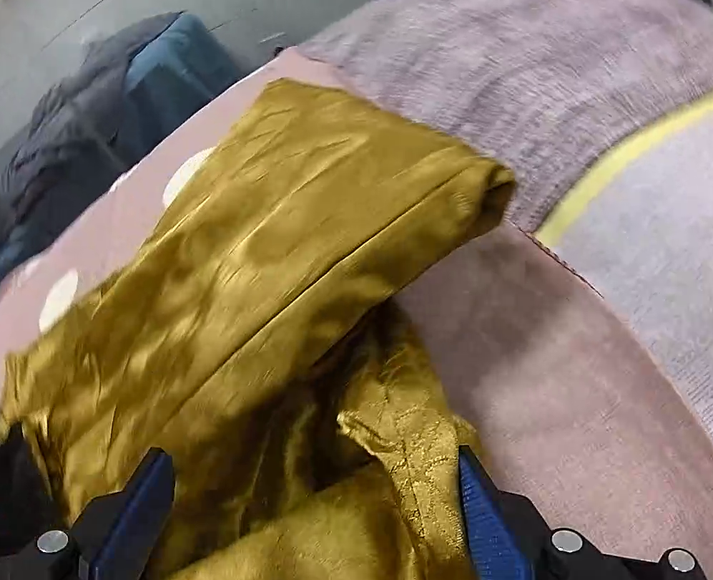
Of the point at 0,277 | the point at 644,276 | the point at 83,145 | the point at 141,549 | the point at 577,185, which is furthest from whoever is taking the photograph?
the point at 0,277

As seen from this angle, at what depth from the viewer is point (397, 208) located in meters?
0.129

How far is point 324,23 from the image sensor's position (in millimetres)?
1188

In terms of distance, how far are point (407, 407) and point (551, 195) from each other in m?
0.118

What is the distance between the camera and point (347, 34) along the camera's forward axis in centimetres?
36.8

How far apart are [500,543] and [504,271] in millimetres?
130

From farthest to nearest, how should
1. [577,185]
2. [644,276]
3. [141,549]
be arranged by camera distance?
[577,185] > [644,276] > [141,549]

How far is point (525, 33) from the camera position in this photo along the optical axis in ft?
0.772

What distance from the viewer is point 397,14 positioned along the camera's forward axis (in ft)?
1.030

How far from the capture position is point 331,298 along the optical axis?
0.130 meters

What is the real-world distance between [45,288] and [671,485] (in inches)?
22.14

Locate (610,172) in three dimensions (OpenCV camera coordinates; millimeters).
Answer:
(111, -53, 164)

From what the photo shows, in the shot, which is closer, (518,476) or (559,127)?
(518,476)

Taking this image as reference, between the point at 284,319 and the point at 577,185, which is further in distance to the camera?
the point at 577,185

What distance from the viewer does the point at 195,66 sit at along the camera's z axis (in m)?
0.884

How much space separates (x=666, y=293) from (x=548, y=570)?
0.388 ft

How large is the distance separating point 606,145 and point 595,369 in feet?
0.327

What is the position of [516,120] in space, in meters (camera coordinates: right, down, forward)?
(0.083, -0.087, 0.203)

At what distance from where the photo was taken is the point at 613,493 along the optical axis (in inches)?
4.87

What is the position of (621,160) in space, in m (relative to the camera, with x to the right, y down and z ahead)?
(0.117, -0.059, 0.163)

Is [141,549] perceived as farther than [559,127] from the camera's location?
No

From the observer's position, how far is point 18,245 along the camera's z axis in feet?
2.748

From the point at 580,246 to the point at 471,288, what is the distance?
0.053 meters
